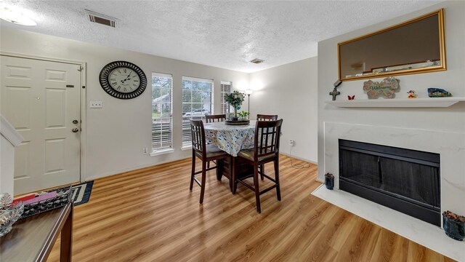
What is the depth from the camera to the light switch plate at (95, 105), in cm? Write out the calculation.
Edge pixels: (89, 104), (102, 104)
Actual size across the line of sight: about 23.7 cm
Size in pixels = 102 - 89 = 13 px
Focal length: about 170 px
Depth = focal length * actual size / size in pixels = 170 * 23.7 / 13 = 309.9 cm
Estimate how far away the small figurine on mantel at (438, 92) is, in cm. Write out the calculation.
Edge pixels: (427, 93), (451, 93)
Actual size across the line of sight: about 24.0 cm
Size in pixels = 451 - 427 = 24 px
Depth = focal length * actual size / size in pixels = 170 * 24.0 / 24 = 170.0 cm
